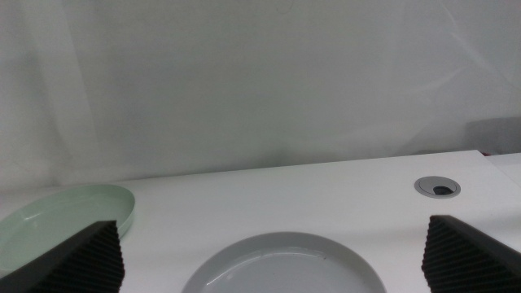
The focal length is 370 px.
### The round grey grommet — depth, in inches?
19.7 inches

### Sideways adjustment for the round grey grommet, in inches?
right 9.1 inches

